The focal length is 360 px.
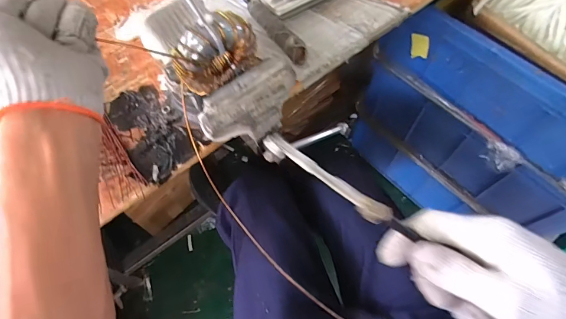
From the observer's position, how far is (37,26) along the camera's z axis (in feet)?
0.79

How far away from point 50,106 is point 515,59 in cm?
68.5

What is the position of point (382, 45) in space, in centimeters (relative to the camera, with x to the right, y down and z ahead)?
(22.5, -25.9, 83.0)

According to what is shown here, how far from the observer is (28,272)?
21.4 cm

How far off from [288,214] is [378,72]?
1.693ft

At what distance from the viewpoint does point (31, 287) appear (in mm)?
212

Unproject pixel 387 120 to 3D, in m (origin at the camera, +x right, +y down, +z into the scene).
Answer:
(0.291, -0.109, 1.032)

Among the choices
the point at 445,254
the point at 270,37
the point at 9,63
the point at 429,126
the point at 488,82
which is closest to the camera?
the point at 9,63

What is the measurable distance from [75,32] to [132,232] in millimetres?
1047

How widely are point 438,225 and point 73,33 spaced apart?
30.7 cm

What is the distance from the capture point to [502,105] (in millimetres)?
717

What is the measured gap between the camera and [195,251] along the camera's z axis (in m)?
1.16

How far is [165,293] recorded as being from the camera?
44.21 inches

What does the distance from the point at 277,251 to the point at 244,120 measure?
229 mm

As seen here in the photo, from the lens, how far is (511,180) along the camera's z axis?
83.3 cm

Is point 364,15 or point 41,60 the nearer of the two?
point 41,60

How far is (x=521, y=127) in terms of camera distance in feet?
2.34

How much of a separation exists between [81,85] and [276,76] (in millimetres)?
177

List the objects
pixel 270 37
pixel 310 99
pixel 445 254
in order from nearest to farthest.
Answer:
pixel 445 254, pixel 270 37, pixel 310 99

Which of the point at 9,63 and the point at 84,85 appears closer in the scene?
the point at 9,63

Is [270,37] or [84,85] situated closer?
[84,85]

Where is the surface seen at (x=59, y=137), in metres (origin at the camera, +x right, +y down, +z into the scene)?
(-0.145, -0.014, 0.230)

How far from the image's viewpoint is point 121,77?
508 mm
